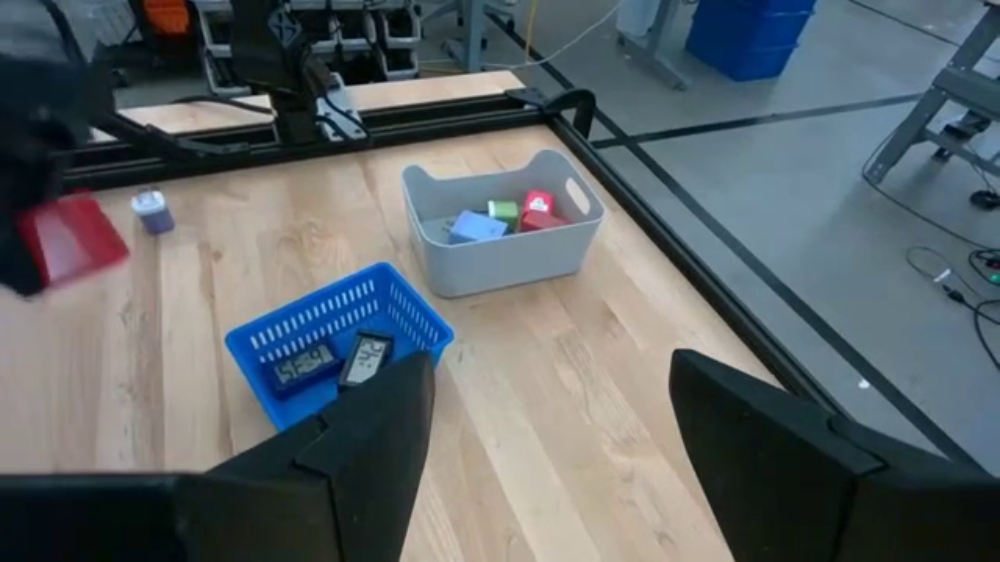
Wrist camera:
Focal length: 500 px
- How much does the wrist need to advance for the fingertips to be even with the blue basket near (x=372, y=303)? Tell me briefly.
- 354 millimeters along the approach axis.
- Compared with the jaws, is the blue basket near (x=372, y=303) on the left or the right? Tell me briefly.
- Left, no doubt.
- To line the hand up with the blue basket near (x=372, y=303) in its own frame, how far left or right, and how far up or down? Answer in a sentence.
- Move 137 millimeters to the left and 135 millimeters down.
